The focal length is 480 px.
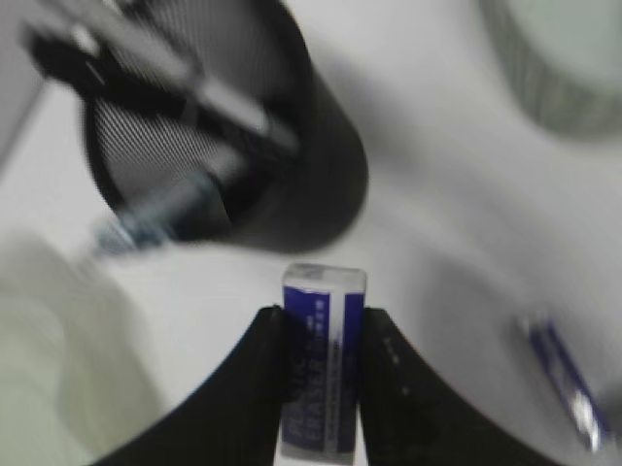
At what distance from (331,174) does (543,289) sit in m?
0.111

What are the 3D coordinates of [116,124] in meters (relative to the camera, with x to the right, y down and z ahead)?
(-0.064, -0.030, 0.159)

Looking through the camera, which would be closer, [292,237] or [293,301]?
[293,301]

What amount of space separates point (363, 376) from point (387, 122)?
15.2cm

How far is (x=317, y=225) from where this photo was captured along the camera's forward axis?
18.9 cm

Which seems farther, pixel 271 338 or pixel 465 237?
pixel 465 237

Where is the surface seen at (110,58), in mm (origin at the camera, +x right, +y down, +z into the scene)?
(-63, -49, 150)

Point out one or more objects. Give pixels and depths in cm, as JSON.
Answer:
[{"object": "pen holder", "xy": [321, 185], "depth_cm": 16.2}, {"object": "eraser", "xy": [323, 341], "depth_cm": 10.7}]

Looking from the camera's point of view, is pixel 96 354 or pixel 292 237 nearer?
pixel 292 237

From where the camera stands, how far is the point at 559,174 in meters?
0.210

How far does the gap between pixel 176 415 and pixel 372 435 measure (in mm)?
44

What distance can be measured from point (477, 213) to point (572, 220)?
3.8 centimetres

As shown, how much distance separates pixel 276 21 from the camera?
0.463ft

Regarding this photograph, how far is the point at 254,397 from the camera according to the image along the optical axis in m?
0.078

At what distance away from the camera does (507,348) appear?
0.209 meters

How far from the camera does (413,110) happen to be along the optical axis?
0.230m

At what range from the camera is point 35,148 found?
0.294 m

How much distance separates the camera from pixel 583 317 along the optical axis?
7.96 inches
